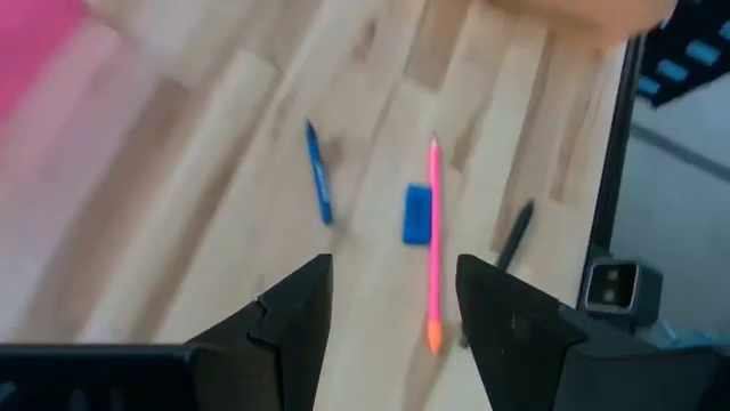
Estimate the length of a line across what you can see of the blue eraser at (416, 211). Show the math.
True size ~ 5.1 cm
Endpoints: (416, 185), (416, 244)
Size in the image = 244 - 185 = 59 px
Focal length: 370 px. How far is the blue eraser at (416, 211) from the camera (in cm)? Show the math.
Depth = focal length * true size / size in the image = 370 * 5.1 / 59 = 32.0 cm
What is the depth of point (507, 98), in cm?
36.5
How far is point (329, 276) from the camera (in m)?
0.097
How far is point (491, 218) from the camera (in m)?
0.333
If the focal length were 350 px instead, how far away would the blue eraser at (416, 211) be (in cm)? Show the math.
Depth = focal length * true size / size in the image = 350 * 5.1 / 59 = 30.3 cm
